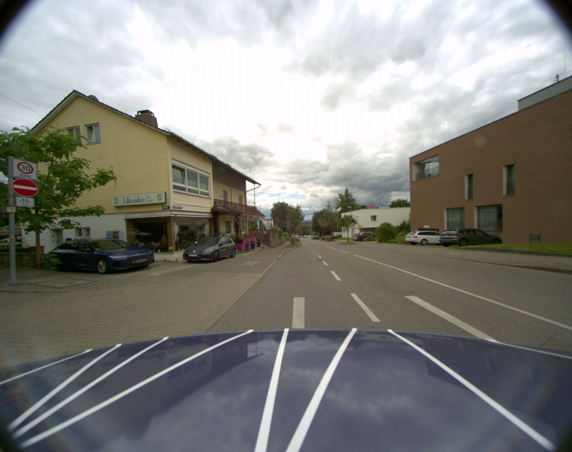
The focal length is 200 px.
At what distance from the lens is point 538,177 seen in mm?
14982

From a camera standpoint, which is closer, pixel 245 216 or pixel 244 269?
pixel 244 269

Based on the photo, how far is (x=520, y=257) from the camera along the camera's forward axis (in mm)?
10402

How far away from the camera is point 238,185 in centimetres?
2364

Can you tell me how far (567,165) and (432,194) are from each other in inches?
416

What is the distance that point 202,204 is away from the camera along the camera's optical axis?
14171 mm

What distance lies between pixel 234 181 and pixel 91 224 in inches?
509

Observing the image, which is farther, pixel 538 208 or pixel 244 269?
pixel 538 208

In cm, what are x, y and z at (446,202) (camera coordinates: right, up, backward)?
(1777, 288, -2234)

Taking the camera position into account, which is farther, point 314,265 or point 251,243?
point 251,243

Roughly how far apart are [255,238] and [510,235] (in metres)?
23.6

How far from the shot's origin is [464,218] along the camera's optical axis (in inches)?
830

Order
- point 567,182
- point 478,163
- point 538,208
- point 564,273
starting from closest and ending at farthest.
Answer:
1. point 564,273
2. point 567,182
3. point 538,208
4. point 478,163

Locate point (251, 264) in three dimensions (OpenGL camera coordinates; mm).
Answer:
(-1984, -2038, -11323)

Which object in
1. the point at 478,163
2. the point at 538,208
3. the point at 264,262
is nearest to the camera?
the point at 264,262

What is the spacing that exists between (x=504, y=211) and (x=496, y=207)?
1123 millimetres

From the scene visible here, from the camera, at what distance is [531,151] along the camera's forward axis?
50.3 feet

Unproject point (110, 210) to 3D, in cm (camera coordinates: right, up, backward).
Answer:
(-1044, 105, -1186)

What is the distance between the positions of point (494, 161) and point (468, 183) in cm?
282

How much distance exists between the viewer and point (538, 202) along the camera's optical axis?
594 inches

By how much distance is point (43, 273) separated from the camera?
819 cm

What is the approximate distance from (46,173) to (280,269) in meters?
9.98

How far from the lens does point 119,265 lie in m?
8.06
